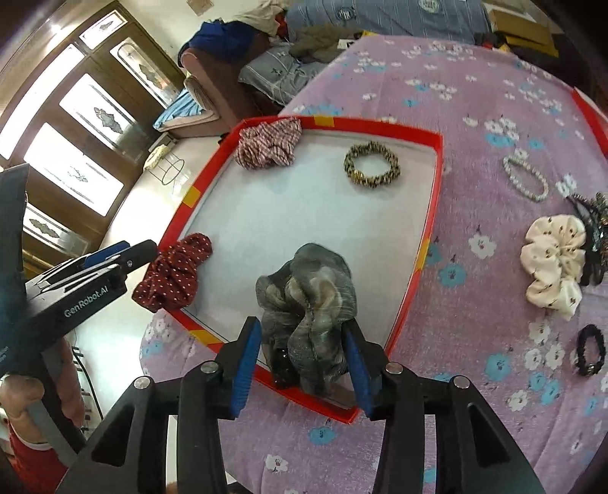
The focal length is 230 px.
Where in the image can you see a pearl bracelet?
(526, 179)

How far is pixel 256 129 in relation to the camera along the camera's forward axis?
258mm

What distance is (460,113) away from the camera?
0.682ft

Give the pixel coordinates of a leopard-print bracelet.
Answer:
(372,164)

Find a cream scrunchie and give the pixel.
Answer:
(553, 262)

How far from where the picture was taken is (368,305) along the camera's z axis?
0.561 ft

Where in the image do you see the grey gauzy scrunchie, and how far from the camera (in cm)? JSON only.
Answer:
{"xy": [308, 304], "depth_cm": 12.0}

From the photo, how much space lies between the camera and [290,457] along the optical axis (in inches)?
5.59

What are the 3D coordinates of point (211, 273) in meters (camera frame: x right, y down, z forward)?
(-0.093, 0.011, 0.232)

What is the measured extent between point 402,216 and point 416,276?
6.4 centimetres

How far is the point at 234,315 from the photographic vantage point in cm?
20.6

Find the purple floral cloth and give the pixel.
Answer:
(475, 380)

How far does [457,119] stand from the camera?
207 mm

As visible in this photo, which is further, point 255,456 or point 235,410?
point 255,456

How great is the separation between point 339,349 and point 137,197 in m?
3.113

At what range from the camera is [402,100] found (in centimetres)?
24.9

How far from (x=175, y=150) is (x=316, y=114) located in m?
2.777

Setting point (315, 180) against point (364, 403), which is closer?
point (364, 403)

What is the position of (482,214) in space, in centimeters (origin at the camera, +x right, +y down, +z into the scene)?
(16.7, -4.4, 16.3)

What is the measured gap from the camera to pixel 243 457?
151 millimetres

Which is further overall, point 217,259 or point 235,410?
point 217,259

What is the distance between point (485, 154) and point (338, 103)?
0.714 feet
